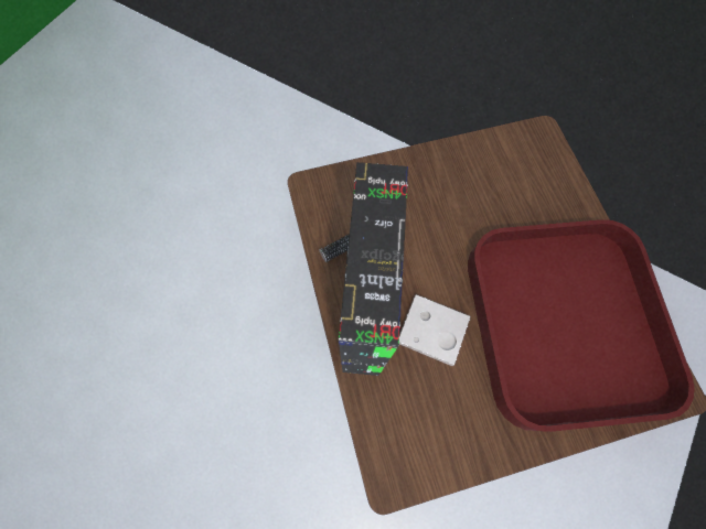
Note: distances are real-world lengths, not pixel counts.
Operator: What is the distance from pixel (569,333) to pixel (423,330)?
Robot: 0.18 m
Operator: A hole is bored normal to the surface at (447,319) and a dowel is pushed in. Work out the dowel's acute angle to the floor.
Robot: 90 degrees
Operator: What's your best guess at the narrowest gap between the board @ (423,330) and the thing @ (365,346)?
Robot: 0.02 m
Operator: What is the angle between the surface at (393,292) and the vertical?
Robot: 90 degrees
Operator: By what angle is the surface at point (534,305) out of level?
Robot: 0 degrees
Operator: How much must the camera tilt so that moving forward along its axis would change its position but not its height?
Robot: 70 degrees
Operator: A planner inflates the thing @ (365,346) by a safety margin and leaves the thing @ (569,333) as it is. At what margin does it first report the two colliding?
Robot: 0.11 m
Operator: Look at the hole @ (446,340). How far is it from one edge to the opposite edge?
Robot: 0.02 m
